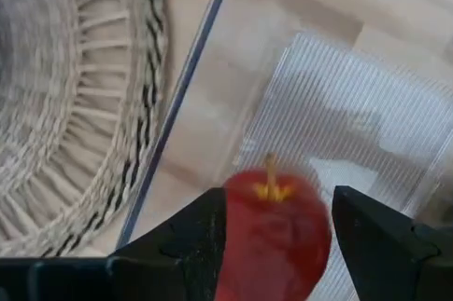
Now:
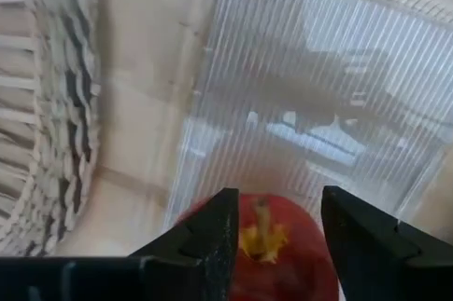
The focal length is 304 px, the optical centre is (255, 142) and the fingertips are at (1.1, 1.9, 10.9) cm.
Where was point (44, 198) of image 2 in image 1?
[111, 177]
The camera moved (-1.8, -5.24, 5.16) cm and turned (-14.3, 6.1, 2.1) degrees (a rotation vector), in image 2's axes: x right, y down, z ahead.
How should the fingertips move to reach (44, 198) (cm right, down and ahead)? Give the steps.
In image 1: (111, 177)
Lens distortion: small
Without the rotation = (111, 177) rotated by (14.3, -6.1, -2.1) degrees = (69, 107)
Shift in y = 107 - 198 = -91 px
Pixels from centre = 107 - 142 = -35 px
Depth = (focal length · move down - pixels from centre · move ahead) / shift = (304 · (-5.24) - (-35) · 5.16) / (-91) = (-1592.96 - (-180.6)) / (-91) = -1412.36 / (-91) = 15.5 cm
Right of the camera = (x - centre x) · depth / focal length = (44 - 255) · 15.5 / 304 = -10.8 cm
Down from the camera = (y - centre y) · depth / focal length = (198 - 142) · 15.5 / 304 = 2.9 cm
Offset = (right, down, depth) - fingertips = (-10.8, 2.9, 15.5) - (1.1, 1.9, 10.9) = (-11.9, 1.0, 4.6) cm
Would closing now pinch that exact spot? no
